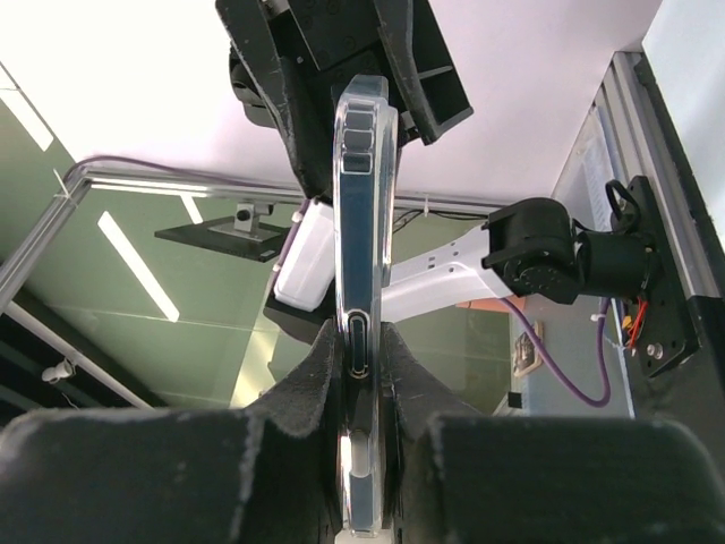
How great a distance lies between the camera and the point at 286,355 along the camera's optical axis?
2.22 m

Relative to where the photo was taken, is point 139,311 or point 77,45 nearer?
point 77,45

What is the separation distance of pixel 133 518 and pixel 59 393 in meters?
2.90

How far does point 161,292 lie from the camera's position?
1936 mm

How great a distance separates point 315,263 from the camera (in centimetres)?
45.8

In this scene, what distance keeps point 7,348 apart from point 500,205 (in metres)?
2.37

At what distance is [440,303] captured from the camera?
0.48 metres

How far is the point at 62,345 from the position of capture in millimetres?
2272

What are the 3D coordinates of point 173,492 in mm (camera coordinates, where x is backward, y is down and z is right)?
(-31, 15, -14)

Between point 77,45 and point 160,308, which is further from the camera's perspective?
point 160,308

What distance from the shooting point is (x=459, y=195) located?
813 mm

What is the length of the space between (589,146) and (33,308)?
250.3cm

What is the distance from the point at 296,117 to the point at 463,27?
0.48 metres

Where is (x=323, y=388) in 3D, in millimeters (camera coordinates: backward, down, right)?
(-86, 22, -9)

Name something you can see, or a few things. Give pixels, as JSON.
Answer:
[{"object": "clear phone case", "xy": [365, 204]}]

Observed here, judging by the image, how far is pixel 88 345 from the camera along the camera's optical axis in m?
2.44

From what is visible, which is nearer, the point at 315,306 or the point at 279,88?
the point at 279,88

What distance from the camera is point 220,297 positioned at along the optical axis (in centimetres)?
189.3
